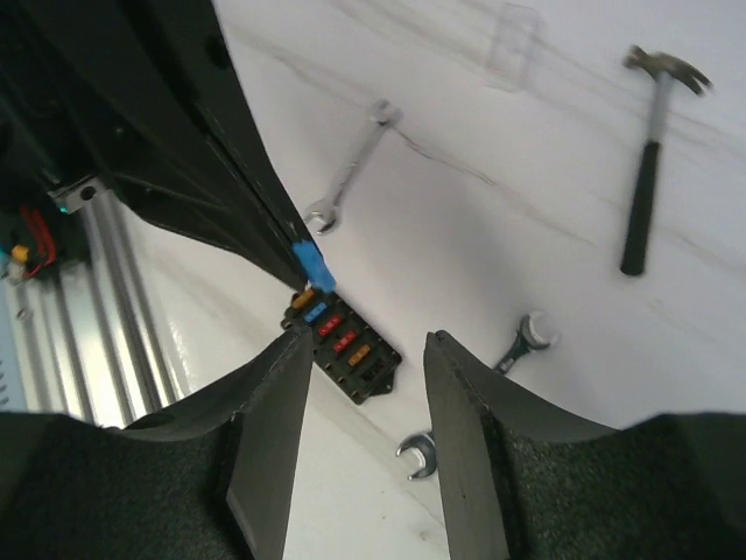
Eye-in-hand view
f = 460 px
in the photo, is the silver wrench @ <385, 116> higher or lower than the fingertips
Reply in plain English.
The silver wrench @ <385, 116> is higher in the photo.
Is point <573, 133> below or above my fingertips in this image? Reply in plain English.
Point <573, 133> appears above the fingertips in the image.
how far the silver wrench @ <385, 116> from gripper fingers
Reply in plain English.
14.2 inches in a straight line.
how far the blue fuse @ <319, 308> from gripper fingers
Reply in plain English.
8.2 inches in a straight line.
